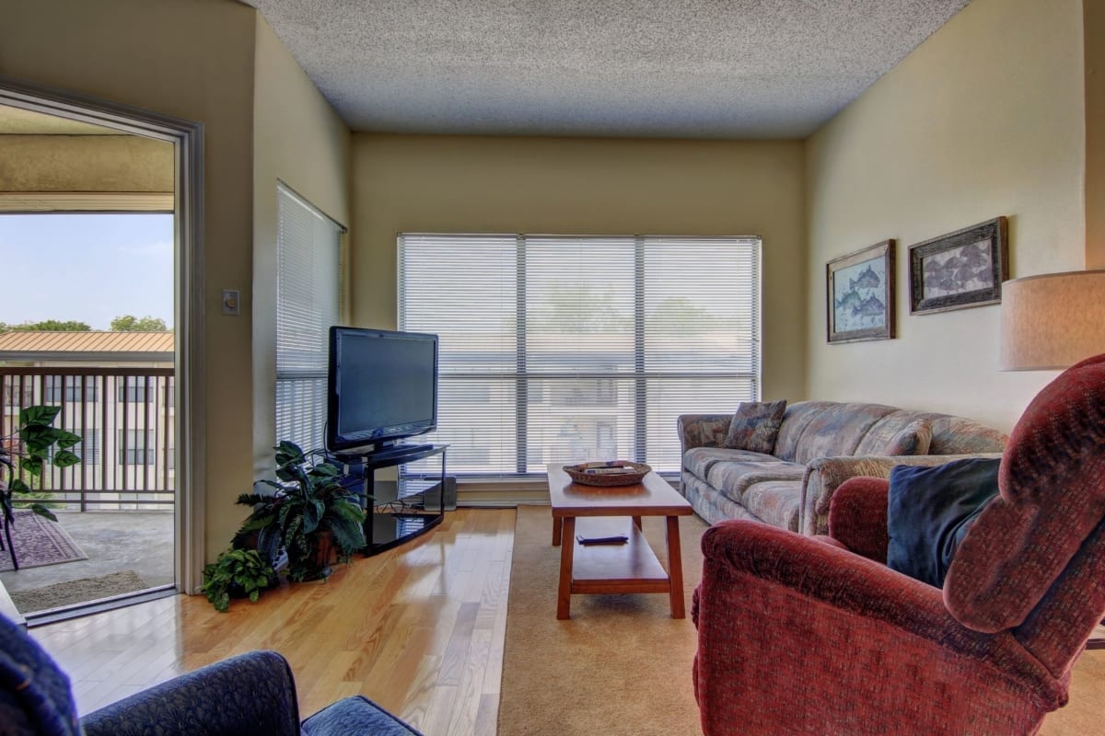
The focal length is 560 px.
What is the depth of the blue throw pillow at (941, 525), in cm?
126.8
